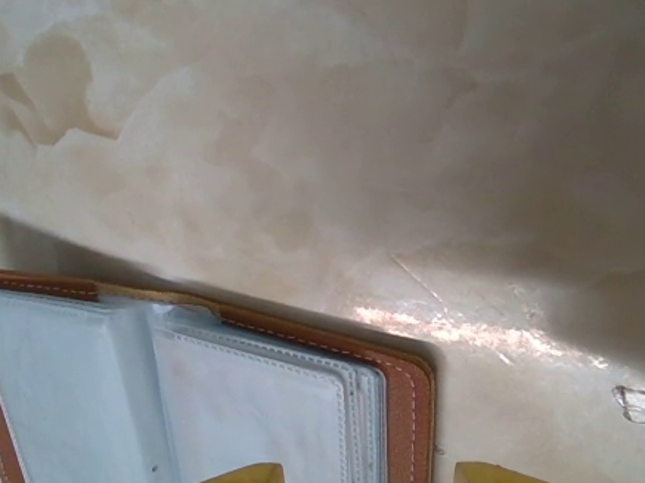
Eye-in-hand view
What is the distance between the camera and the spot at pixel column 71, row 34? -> 14.9 centimetres.
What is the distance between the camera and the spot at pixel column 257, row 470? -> 8.5 centimetres.
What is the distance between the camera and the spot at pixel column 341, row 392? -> 12.8 centimetres.
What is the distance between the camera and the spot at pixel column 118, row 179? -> 15.8 centimetres.
